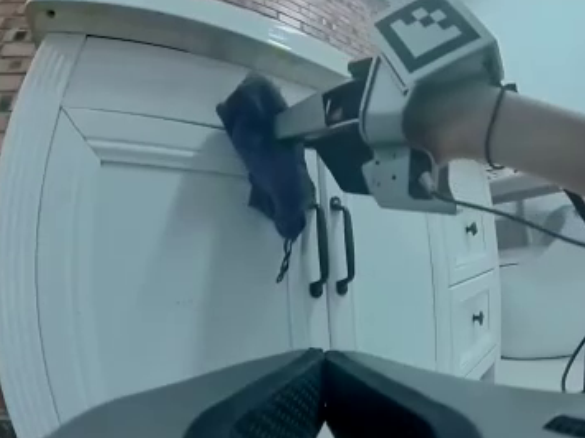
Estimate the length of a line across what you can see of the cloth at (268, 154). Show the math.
Actual span ≈ 15.6 cm
Endpoints: (242, 80), (297, 236)
Span in the image = √((297 − 242)² + (236 − 80)²) = 165 px
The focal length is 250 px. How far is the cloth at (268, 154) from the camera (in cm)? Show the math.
Depth = focal length × actual span ÷ span in the image = 250 × 15.6 ÷ 165 = 23.6 cm
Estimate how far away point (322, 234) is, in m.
0.291
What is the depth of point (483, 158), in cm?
15.2
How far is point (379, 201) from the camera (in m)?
0.176
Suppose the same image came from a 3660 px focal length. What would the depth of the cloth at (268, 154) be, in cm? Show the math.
Depth = focal length × actual span ÷ span in the image = 3660 × 15.6 ÷ 165 = 346.0 cm
